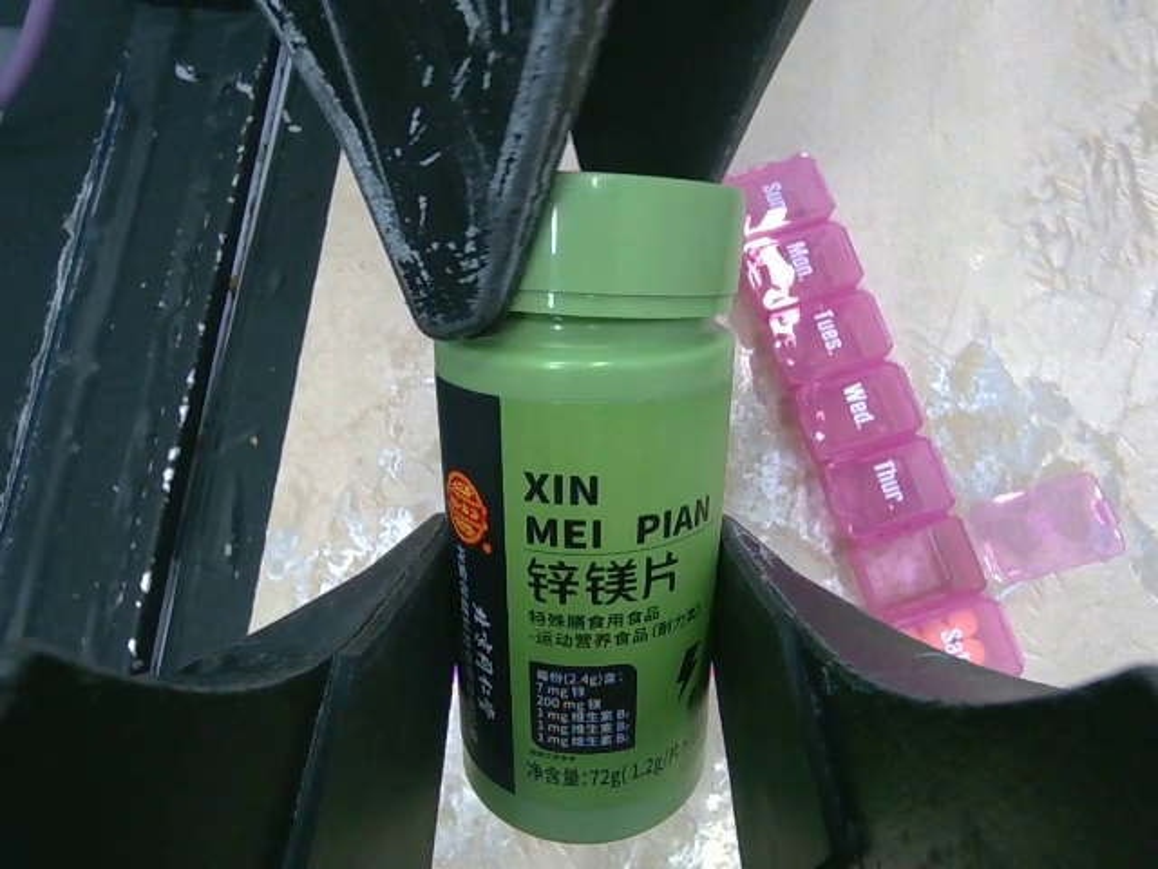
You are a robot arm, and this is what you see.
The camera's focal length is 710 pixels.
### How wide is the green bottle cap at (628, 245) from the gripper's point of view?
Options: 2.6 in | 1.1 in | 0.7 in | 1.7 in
0.7 in

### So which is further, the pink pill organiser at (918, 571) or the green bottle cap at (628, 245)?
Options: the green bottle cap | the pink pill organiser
the pink pill organiser

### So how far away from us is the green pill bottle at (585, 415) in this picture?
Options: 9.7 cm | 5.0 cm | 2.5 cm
9.7 cm

